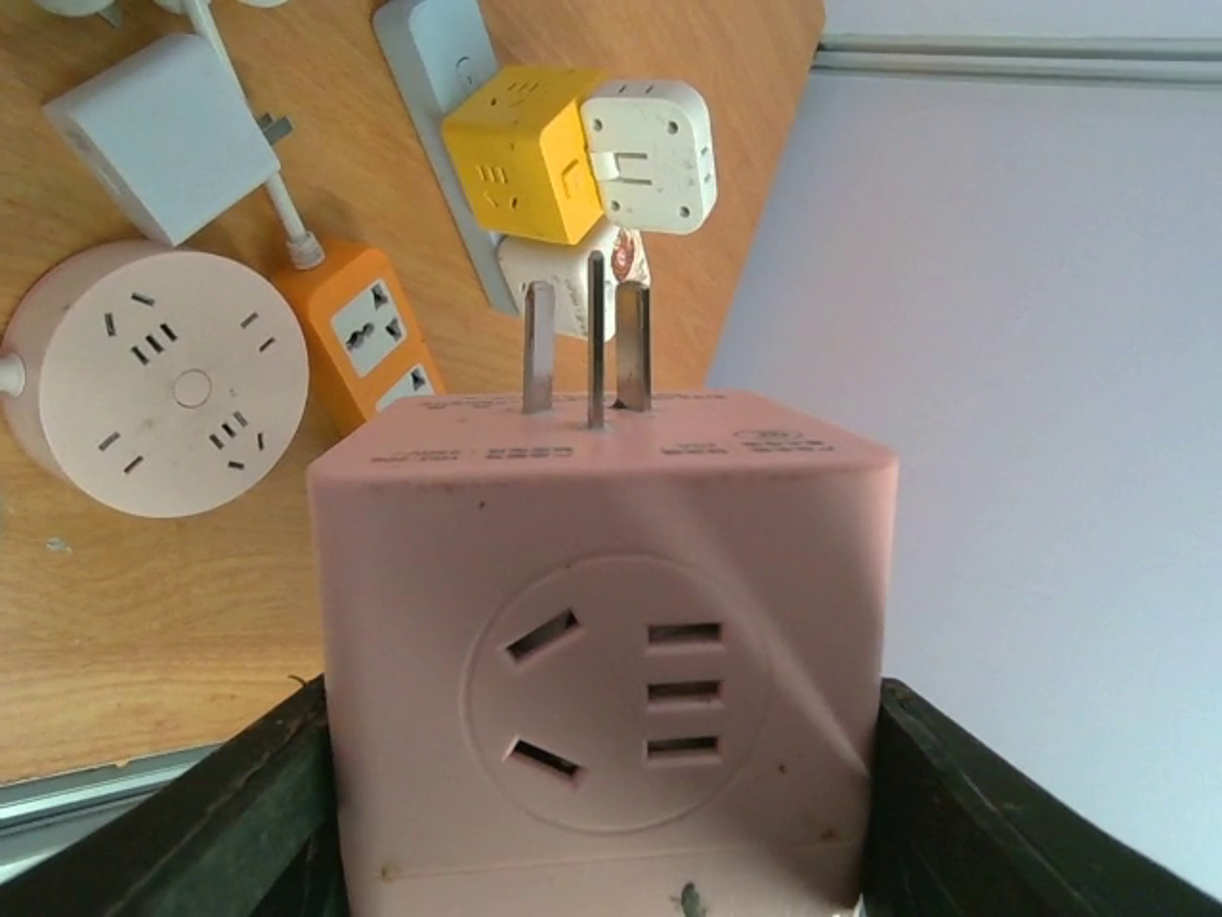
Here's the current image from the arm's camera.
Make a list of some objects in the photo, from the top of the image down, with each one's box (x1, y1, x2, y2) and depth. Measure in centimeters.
gray power strip: [372, 0, 521, 317]; 32.8 cm
white plug adapter: [44, 34, 279, 245]; 24.2 cm
yellow cube power socket: [441, 65, 603, 245]; 32.2 cm
white plug adapter: [580, 80, 718, 235]; 31.7 cm
white plug adapter: [498, 220, 651, 340]; 38.6 cm
round white socket adapter: [0, 241, 309, 518]; 26.2 cm
yellow cube power socket: [273, 241, 445, 436]; 33.5 cm
gray power strip: [0, 745, 216, 883]; 30.1 cm

